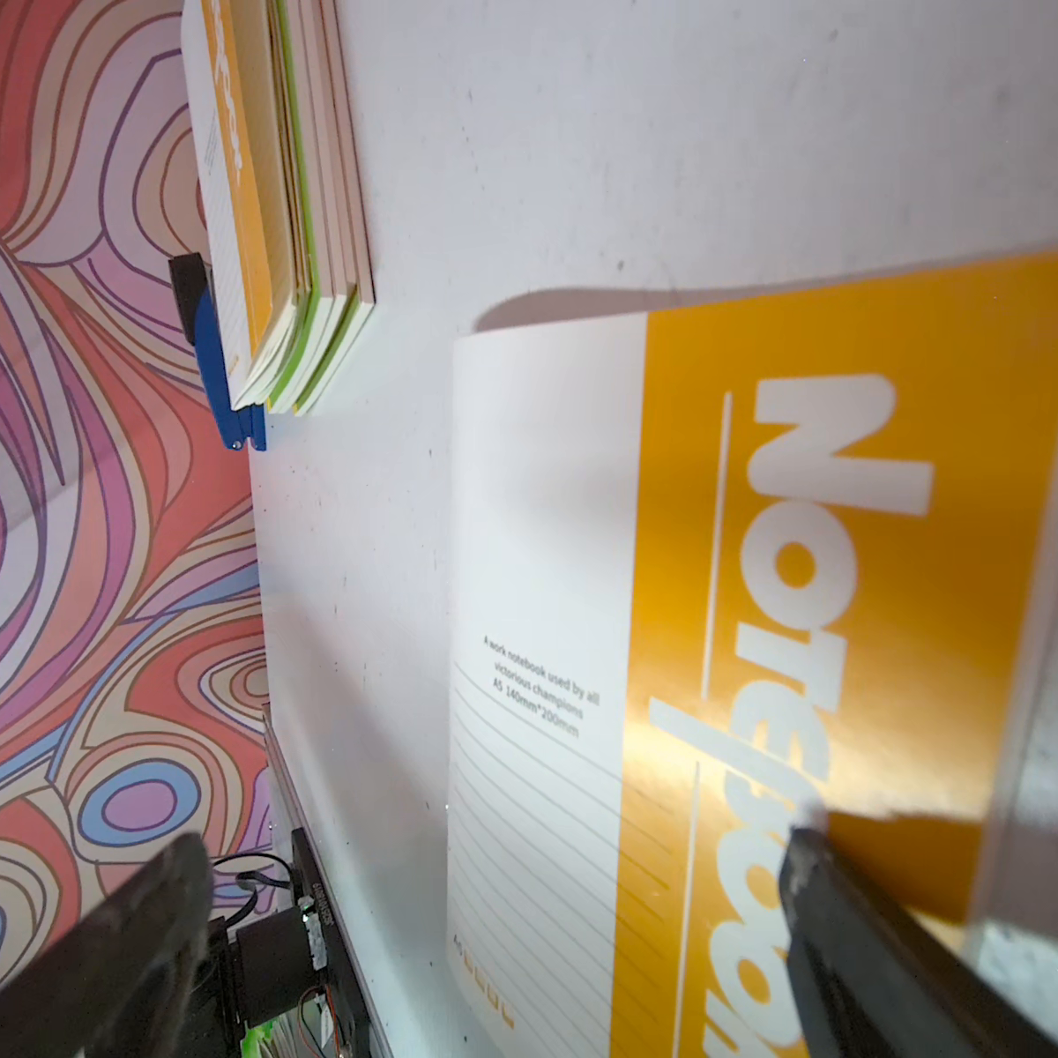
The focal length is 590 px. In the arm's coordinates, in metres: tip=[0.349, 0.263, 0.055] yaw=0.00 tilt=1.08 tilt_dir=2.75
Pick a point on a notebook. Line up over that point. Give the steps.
Notebook: pixel (768, 490)
Where the gripper would land: (702, 791)
Error right in the image ~ 0.013 m
Error up in the image ~ 0.056 m
Image right, in the arm's axes = (cos(yaw), sin(yaw)) = (cos(0.00), sin(0.00)) = (1.000, 0.000)
Image up, in the arm's axes = (-sin(yaw), cos(yaw)) = (0.000, 1.000)
Move = error right * image right + error up * image up = 0.013 * (1.000, 0.000) + 0.056 * (0.000, 1.000) = (0.013, 0.056) m
Target = tip + move = (0.349, 0.263) + (0.013, 0.056) = (0.362, 0.319) m
Distance to move = sqrt(0.013**2 + 0.056**2) = 0.057 m
Lined up to begin with (within 0.02 m)? 0.057 >= 0.02, so no
